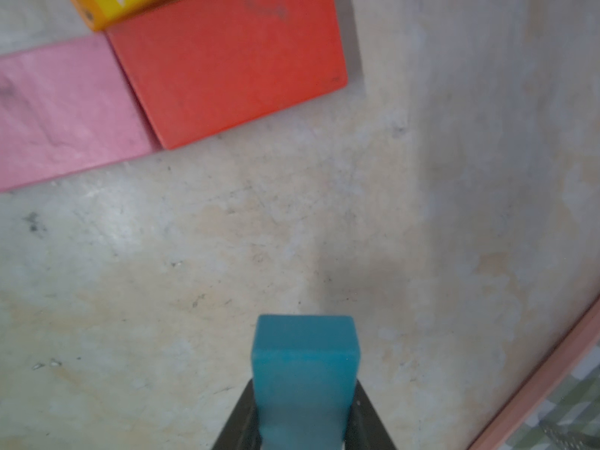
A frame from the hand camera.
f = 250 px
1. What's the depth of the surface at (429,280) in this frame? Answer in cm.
13.0
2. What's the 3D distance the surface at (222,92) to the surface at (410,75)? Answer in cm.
6.7
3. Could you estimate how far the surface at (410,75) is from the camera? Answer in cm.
9.3
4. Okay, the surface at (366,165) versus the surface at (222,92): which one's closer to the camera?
surface at (222,92)
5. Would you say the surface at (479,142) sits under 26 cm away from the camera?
Yes.
